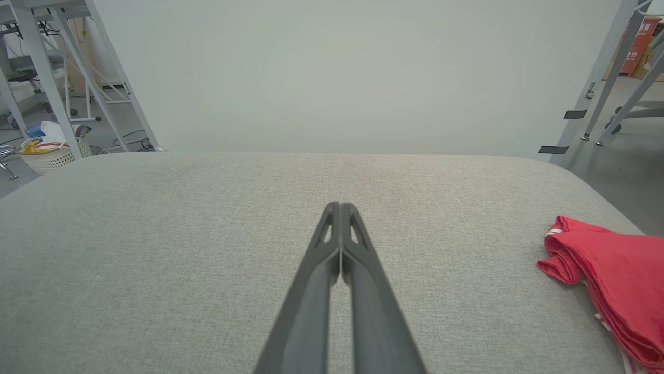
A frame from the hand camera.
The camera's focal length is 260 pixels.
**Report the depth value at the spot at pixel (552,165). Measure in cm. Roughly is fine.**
Approx. 45 cm.

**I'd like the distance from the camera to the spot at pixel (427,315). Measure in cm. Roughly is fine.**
Approx. 23 cm.

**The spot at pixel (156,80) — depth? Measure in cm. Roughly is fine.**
Approx. 71 cm.

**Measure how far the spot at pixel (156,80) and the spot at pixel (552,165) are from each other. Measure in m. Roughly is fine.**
Approx. 0.97 m.

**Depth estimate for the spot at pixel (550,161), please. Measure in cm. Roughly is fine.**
Approx. 65 cm.

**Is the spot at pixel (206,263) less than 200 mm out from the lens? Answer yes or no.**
No.

